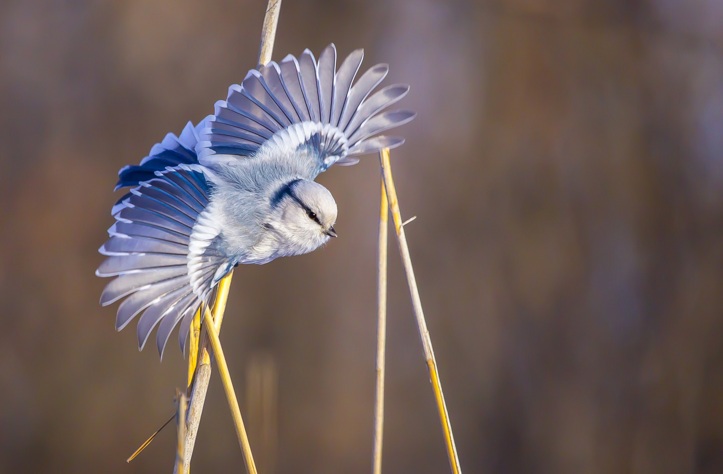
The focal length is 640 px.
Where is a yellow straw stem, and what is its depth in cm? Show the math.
Pixel: (193, 349)
Endpoints: (189, 396), (199, 308)
Span in the image = √((199 - 189)² + (396 - 308)²) = 89 px
Real span ≈ 3.7 cm
Depth = focal length × real span / span in the image = 640 × 3.7 / 89 = 26.6 cm
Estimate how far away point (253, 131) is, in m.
0.278
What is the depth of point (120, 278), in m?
0.244
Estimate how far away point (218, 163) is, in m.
0.274
